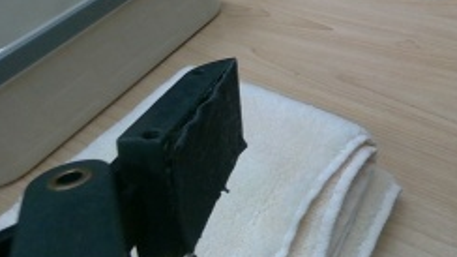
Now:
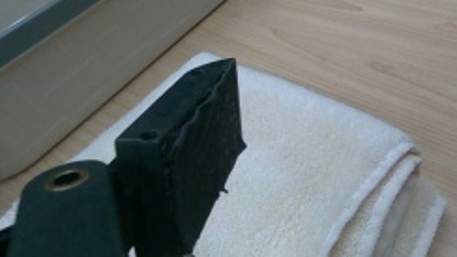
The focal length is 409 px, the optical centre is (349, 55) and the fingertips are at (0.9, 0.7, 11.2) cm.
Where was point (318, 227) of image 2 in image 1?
[288, 205]
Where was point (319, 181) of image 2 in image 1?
[290, 168]
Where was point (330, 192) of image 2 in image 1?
[299, 176]
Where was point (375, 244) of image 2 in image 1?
[336, 217]
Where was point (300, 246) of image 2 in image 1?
[274, 222]
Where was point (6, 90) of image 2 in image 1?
[10, 102]
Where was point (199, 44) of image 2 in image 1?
[184, 61]
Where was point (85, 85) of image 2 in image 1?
[79, 98]
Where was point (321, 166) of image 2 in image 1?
[292, 156]
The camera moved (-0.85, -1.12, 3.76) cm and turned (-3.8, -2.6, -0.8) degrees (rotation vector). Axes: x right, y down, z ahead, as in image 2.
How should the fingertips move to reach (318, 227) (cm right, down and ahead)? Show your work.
In image 1: (288, 205)
Lens distortion: small
Corrected for the turn = (288, 205) rotated by (3.8, 2.6, 0.8) degrees = (306, 173)
Disparity in y = 173 - 227 = -54 px
Pixels from centre = 173 - 55 = 118 px
Depth = (focal length × move down - pixels from centre × move ahead) / disparity = (409 × (-1.12) - 118 × 3.76) / (-54) = (-458.08 - 443.68) / (-54) = -901.76 / (-54) = 16.7 cm
Right of the camera = (x - centre x) × depth / focal length = (318 - 349) × 16.7 / 409 = -1.3 cm
Down from the camera = (y - centre y) × depth / focal length = (227 - 55) × 16.7 / 409 = 7.0 cm
Offset = (right, down, depth) - fingertips = (-1.3, 7.0, 16.7) - (0.9, 0.7, 11.2) = (-2.2, 6.3, 5.5) cm
Between the fingers? no
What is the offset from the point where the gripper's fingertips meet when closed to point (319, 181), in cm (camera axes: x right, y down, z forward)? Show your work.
In image 1: (290, 168)
Lens distortion: small
Corrected for the turn = (290, 168) rotated by (3.8, 2.6, 0.8) degrees = (308, 138)
Disparity in y = 138 - 181 = -43 px
Pixels from centre = 138 - 55 = 83 px
Depth = (focal length × move down - pixels from centre × move ahead) / disparity = (409 × (-1.12) - 83 × 3.76) / (-43) = (-458.08 - 312.08) / (-43) = -770.16 / (-43) = 17.9 cm
Right of the camera = (x - centre x) × depth / focal length = (319 - 349) × 17.9 / 409 = -1.3 cm
Down from the camera = (y - centre y) × depth / focal length = (181 - 55) × 17.9 / 409 = 5.5 cm
Offset = (right, down, depth) - fingertips = (-1.3, 5.5, 17.9) - (0.9, 0.7, 11.2) = (-2.2, 4.8, 6.7) cm
Between the fingers? no
